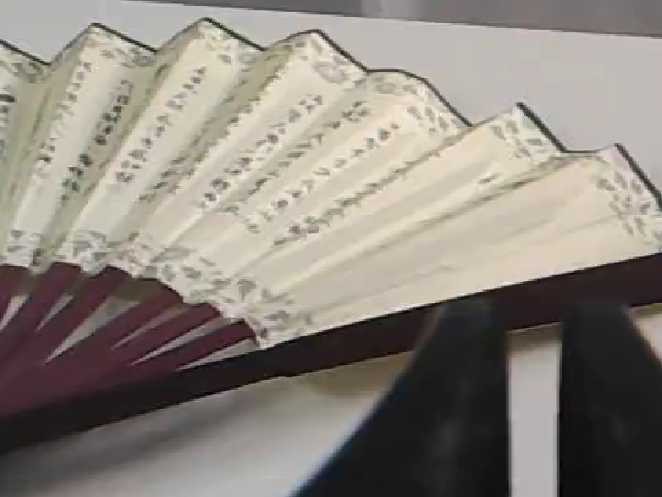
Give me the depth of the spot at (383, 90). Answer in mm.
591mm
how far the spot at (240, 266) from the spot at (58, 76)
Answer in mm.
181mm
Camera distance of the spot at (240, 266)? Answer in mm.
478mm
